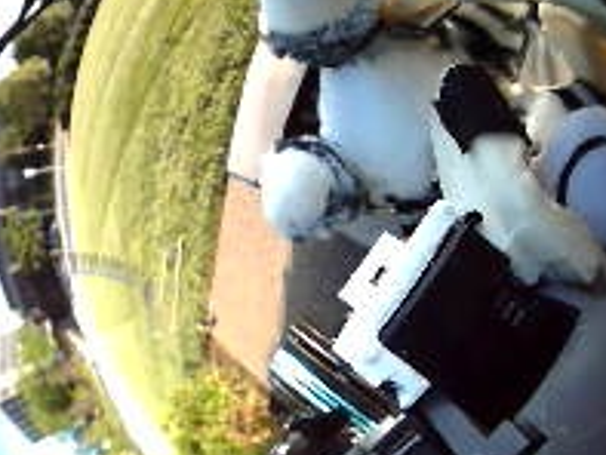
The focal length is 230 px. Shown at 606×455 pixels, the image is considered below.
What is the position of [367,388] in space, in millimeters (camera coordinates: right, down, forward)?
(112, 262, 321)

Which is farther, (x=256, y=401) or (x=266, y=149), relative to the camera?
(x=256, y=401)

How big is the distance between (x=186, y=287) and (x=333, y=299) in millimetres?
1511

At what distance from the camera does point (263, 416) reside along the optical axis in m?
1.511

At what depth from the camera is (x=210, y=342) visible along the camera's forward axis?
193.5 cm

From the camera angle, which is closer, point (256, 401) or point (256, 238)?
point (256, 238)

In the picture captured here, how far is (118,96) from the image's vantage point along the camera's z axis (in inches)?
100.70

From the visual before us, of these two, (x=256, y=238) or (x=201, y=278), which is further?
(x=201, y=278)

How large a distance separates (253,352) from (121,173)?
2.976m

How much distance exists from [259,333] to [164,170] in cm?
166.2

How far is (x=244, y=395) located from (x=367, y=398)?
1.870 metres

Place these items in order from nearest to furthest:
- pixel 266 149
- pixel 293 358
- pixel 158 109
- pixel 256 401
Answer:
pixel 293 358, pixel 266 149, pixel 256 401, pixel 158 109

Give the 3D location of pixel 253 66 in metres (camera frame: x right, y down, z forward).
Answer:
(-0.127, -0.449, 0.577)

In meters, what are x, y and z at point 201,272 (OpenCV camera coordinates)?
(-0.829, 0.346, 1.780)

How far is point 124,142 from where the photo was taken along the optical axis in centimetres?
254.8

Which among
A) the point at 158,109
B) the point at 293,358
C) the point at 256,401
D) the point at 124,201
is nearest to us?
the point at 293,358

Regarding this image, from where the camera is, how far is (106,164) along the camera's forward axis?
297.4 cm

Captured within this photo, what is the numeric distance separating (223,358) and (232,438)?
73.8 cm

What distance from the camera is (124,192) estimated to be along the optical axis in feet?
8.863

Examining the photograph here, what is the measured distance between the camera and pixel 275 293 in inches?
54.14

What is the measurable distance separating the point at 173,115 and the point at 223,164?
32.81 inches

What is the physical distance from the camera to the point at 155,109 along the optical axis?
1950mm

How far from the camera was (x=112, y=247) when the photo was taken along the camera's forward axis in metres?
3.403
